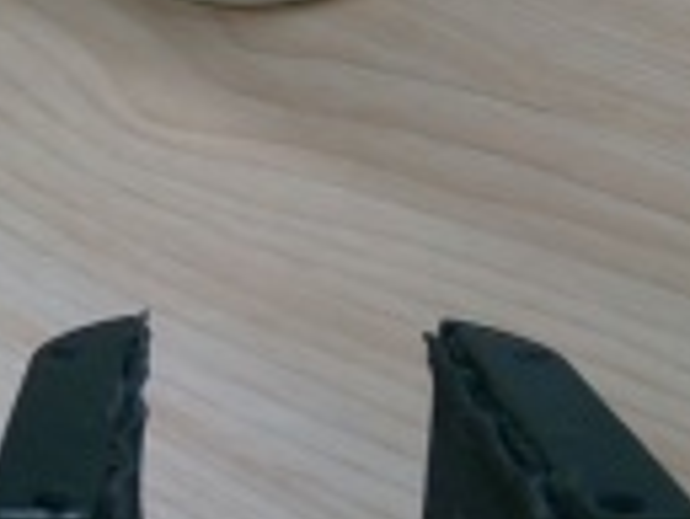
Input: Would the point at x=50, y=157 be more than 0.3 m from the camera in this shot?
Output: No
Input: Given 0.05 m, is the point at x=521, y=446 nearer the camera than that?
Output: No
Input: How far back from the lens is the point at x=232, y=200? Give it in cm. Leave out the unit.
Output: 20.0
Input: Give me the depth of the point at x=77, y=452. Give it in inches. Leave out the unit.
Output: 3.1
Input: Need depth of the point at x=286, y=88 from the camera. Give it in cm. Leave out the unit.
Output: 21.8
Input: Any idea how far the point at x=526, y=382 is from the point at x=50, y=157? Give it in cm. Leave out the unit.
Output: 13.5
